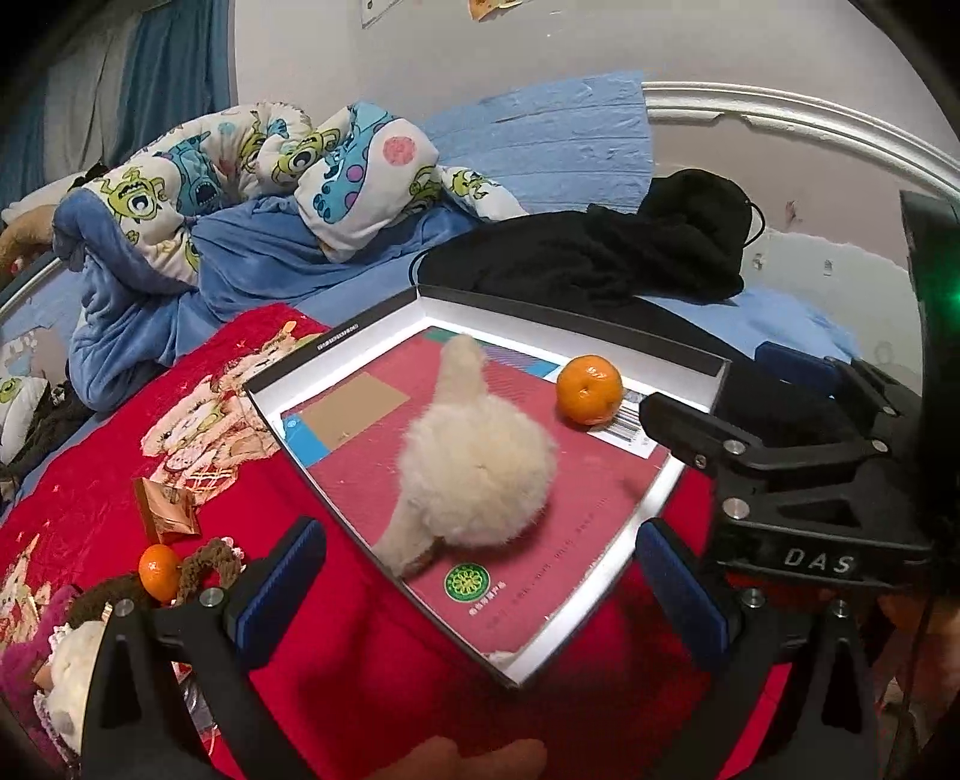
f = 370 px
- Depth reading at the small orange at (x=588, y=383), in meters?
- 0.197 m
- Compute the depth of the plush toy at (x=478, y=467) in camera coordinates. In meters, please.
- 0.123 m
- Checking: how far is the red blanket at (x=361, y=681) from my camera right now, in meters?
- 0.118 m
- I'm about to grab the small orange at (x=588, y=383). How wide is it, in meters?
- 0.039 m
